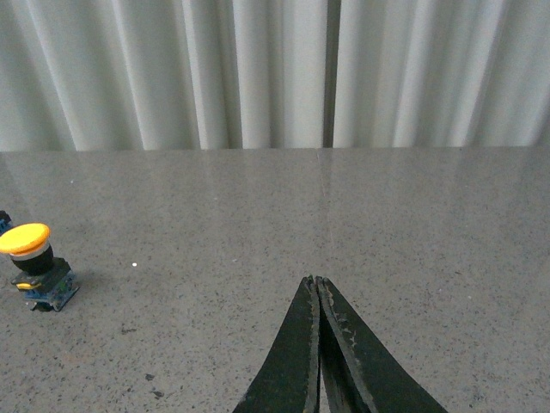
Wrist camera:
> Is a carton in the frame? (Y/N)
N.
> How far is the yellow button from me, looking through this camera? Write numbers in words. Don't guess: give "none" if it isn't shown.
Twenty-nine centimetres.
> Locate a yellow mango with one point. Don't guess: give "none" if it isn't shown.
none
